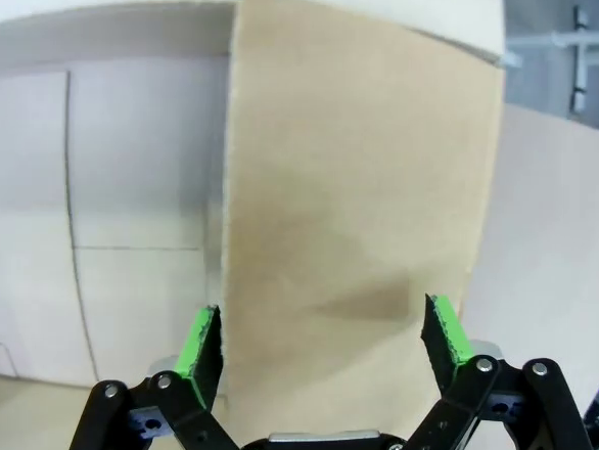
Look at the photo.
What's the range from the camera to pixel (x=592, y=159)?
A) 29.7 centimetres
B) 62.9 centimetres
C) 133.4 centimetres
A)

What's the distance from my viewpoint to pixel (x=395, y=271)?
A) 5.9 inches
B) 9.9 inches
A)

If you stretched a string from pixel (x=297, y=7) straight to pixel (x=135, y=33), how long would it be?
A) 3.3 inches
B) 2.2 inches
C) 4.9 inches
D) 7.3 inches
A)

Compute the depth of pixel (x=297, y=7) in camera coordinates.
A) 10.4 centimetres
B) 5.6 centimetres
A)

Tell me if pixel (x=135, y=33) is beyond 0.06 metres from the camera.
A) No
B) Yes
B)

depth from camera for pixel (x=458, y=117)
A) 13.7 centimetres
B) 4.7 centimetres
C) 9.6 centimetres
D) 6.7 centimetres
A)

